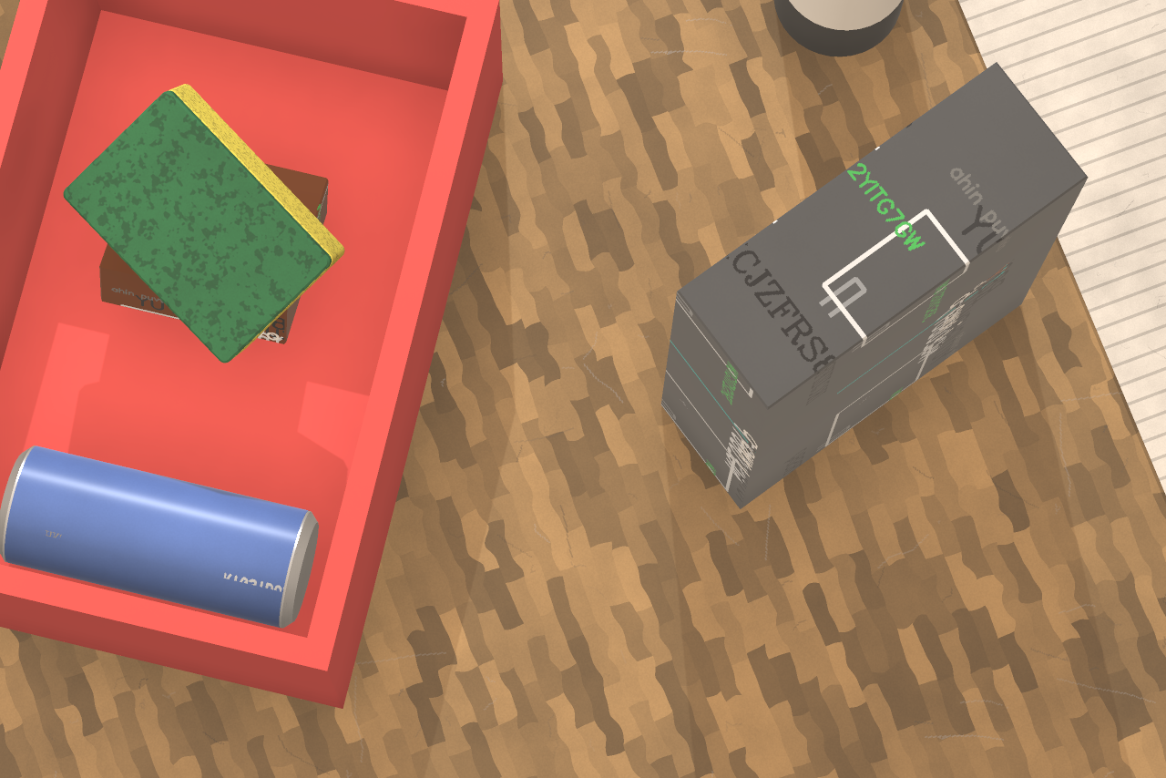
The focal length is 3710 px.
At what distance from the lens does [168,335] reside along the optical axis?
1684mm

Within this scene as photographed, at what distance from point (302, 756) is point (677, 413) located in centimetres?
22.6

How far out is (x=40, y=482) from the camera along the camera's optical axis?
1.616 metres

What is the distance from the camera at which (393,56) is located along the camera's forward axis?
5.501 ft

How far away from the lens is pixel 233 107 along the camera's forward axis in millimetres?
1707

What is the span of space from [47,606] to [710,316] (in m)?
0.308

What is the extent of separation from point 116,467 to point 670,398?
0.247 metres

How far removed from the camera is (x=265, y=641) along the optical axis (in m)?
1.536

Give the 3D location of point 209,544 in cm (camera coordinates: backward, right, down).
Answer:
(-160.9, -16.2, 6.7)

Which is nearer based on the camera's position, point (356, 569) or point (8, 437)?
point (356, 569)

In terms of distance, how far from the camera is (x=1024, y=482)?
5.497 ft

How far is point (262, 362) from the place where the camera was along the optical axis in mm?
1681

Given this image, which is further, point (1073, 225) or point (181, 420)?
point (1073, 225)

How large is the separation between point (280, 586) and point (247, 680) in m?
0.053

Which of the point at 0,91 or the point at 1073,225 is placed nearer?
the point at 0,91

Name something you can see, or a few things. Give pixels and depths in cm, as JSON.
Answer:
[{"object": "box", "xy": [866, 284], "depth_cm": 147.2}]

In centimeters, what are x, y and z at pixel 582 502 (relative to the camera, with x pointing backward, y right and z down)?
(-167.2, 0.0, 5.1)

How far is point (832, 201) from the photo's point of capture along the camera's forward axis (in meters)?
1.479
